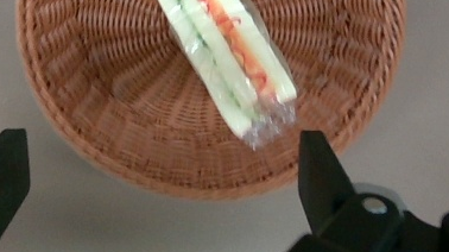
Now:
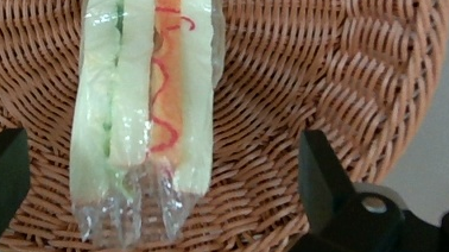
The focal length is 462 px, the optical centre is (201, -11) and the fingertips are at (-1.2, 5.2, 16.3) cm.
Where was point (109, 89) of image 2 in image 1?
[221, 76]
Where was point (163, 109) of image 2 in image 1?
[251, 70]
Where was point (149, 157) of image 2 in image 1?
[258, 95]
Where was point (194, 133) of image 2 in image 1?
[273, 73]
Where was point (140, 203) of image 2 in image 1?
[269, 118]
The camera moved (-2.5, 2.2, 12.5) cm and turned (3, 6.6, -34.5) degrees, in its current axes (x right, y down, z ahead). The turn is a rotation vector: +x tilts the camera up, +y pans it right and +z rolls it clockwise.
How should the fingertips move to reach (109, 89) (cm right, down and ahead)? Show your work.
In image 1: (221, 76)
Lens distortion: small
With the camera's turn undone = (221, 76) rotated by (-3, -6.6, 34.5) degrees = (110, 81)
Shift in y = 81 - 89 = -8 px, too small to triangulate
Estimated depth ≈ 16.1 cm
Right of the camera = (x - centre x) * depth / focal length = (109 - 201) * 16.1 / 462 = -3.2 cm
Down from the camera = (y - centre y) * depth / focal length = (89 - (-11)) * 16.1 / 462 = 3.5 cm
From the fingertips = (right, down, depth) - fingertips = (-3.2, 3.5, 16.1) - (-1.2, 5.2, 16.3) = (-2.0, -1.7, -0.2) cm
Between the fingers? maybe
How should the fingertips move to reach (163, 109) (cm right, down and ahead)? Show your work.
In image 1: (251, 70)
Lens distortion: small
With the camera's turn undone = (251, 70) rotated by (-3, -6.6, 34.5) degrees = (139, 92)
Shift in x = 139 - 163 = -24 px
Pixels from centre = 139 - 201 = -62 px
Depth = (focal length * move right - pixels from centre * move ahead) / shift = (462 * (-2.5) - (-62) * 12.5) / (-24) = (-1155 - (-775)) / (-24) = -380 / (-24) = 15.8 cm
Right of the camera = (x - centre x) * depth / focal length = (163 - 201) * 15.8 / 462 = -1.3 cm
Down from the camera = (y - centre y) * depth / focal length = (109 - (-11)) * 15.8 / 462 = 4.1 cm
From the fingertips = (right, down, depth) - fingertips = (-1.3, 4.1, 15.8) - (-1.2, 5.2, 16.3) = (-0.1, -1.1, -0.5) cm
Between the fingers? maybe
